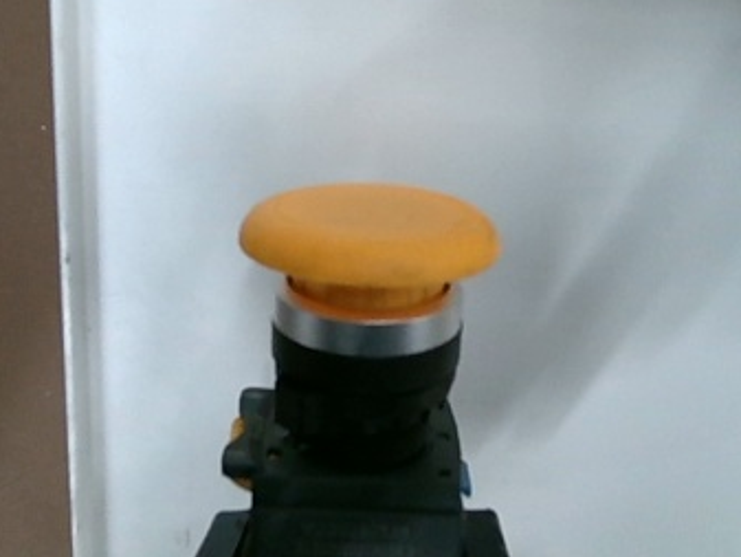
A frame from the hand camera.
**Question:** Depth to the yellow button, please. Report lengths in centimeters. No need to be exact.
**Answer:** Roughly 13 centimeters from the viewpoint.

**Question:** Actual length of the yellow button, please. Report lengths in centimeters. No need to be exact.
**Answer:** My estimate is 4 centimeters.

